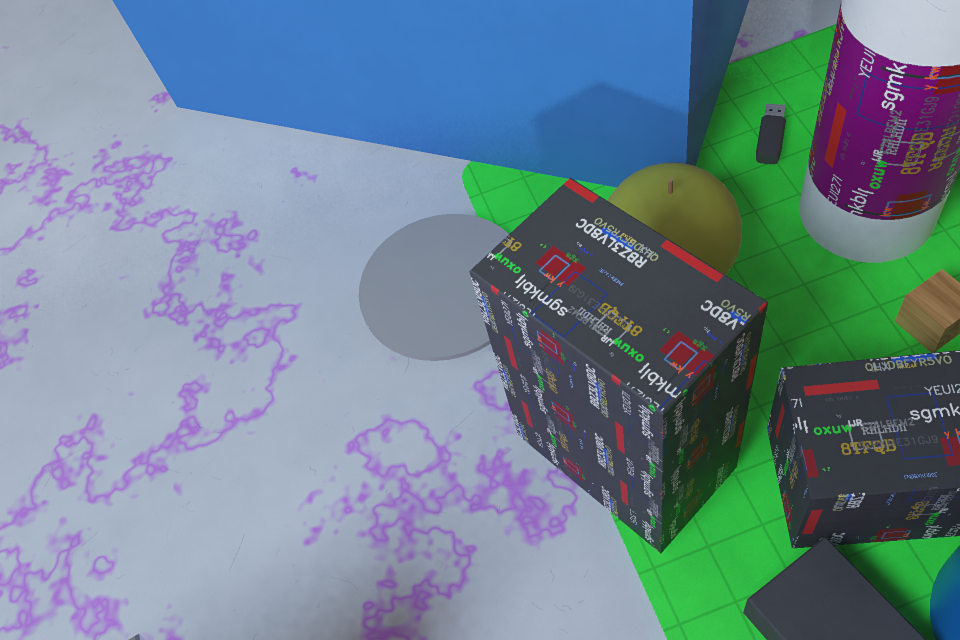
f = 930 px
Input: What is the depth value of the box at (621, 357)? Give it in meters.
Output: 0.345
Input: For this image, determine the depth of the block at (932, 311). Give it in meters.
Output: 0.483
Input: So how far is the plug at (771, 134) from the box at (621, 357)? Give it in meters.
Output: 0.298
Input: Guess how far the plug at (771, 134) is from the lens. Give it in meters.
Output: 0.581
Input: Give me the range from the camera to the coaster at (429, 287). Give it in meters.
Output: 0.568
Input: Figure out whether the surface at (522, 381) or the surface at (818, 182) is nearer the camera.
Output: surface at (522, 381)
